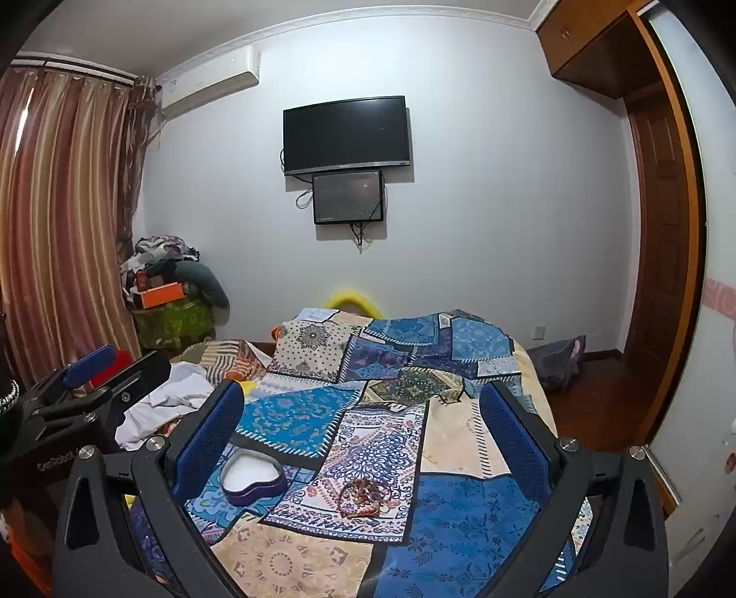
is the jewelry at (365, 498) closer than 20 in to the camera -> yes
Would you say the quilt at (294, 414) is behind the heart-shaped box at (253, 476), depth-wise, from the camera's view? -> yes
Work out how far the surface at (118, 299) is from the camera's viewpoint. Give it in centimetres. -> 138.3 cm
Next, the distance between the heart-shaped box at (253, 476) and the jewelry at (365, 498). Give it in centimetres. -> 17.5 cm
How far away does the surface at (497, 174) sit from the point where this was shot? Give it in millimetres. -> 1377 mm
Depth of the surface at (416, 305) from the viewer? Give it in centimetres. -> 167.0 cm
